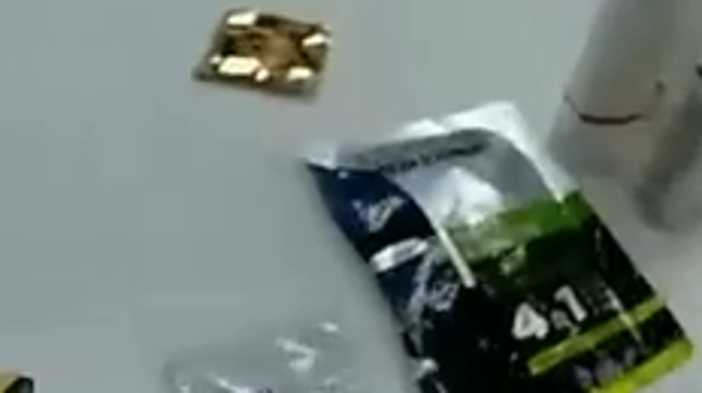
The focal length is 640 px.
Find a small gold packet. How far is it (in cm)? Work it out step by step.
Pixel: (267, 52)
Endpoints: (212, 42), (326, 62)
Span in the image = √((326 - 212)² + (62 - 42)²) = 116 px
Physical span ≈ 6.2 cm
Distance = focal length · physical span / span in the image = 640 · 6.2 / 116 = 34.2 cm
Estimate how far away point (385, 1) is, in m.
0.394
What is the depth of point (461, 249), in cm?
25.5
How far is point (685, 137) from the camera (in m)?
0.251
